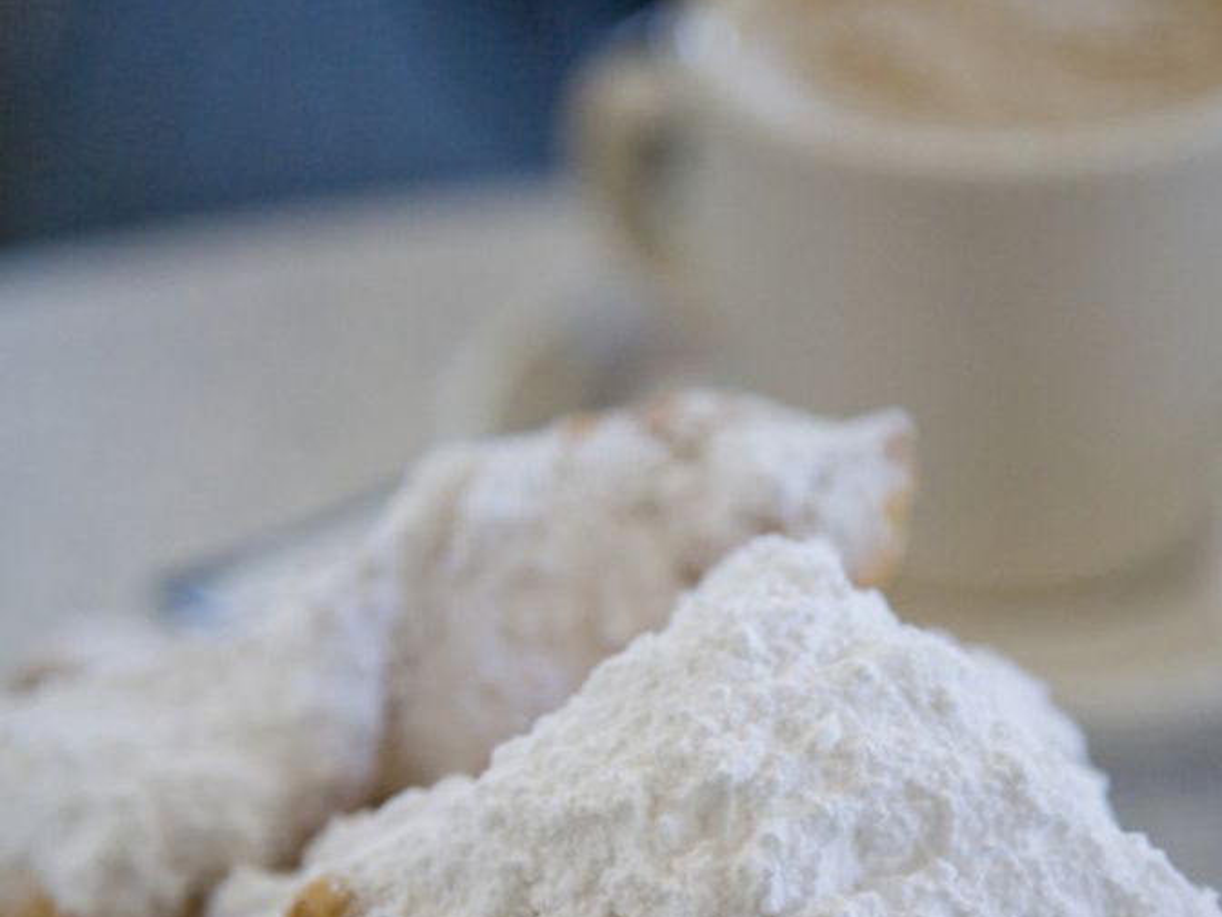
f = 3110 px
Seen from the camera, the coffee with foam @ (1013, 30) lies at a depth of 43.3 centimetres.
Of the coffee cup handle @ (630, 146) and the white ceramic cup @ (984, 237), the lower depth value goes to the white ceramic cup.
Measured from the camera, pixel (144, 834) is 28.7 centimetres away.
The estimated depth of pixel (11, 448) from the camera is 47.8 centimetres.
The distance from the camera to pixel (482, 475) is 30.1 centimetres.
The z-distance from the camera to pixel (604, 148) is 45.6 centimetres.
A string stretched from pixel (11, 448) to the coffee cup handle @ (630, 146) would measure 10.7 centimetres.
